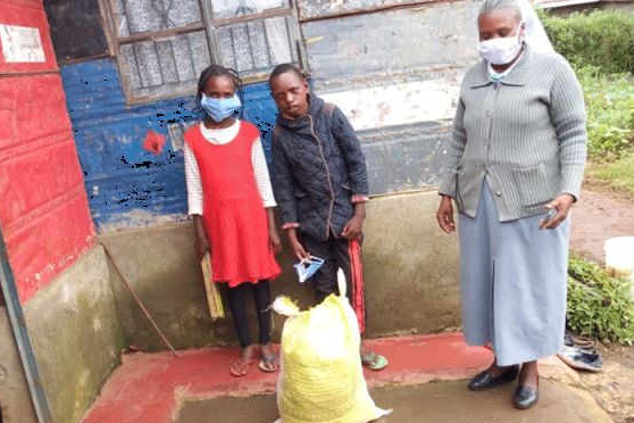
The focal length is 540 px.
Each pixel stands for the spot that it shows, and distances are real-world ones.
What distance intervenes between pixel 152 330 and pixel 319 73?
1.98 meters

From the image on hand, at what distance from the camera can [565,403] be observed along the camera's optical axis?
2641 mm

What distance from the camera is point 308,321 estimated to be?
2517 millimetres

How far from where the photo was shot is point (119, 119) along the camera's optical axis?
3.26 m

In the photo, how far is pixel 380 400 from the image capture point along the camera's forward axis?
9.42 ft

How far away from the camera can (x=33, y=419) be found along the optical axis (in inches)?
104

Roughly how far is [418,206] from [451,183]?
65 cm

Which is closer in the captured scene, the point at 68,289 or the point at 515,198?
the point at 515,198

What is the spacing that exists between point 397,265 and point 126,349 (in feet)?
6.13

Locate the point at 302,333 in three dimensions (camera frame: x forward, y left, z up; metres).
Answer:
(2.46, 0.06, -0.55)

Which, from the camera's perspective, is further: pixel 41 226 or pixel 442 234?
pixel 442 234

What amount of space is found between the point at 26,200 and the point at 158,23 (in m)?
1.23

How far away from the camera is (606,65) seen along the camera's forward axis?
16.3 metres

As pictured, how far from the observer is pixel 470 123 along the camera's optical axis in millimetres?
2469

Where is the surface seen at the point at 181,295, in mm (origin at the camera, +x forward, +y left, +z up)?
(3519, 875, -538)

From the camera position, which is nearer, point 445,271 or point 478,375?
point 478,375

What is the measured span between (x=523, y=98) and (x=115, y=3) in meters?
2.30

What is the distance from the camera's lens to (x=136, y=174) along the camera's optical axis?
335 cm

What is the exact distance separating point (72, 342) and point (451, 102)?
2516 millimetres

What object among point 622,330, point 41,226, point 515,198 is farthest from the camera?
point 622,330

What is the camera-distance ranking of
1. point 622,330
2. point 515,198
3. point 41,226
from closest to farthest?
1. point 515,198
2. point 41,226
3. point 622,330

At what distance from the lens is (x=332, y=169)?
2848 millimetres

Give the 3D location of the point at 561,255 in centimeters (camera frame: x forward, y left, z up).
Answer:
(241, -109, -20)
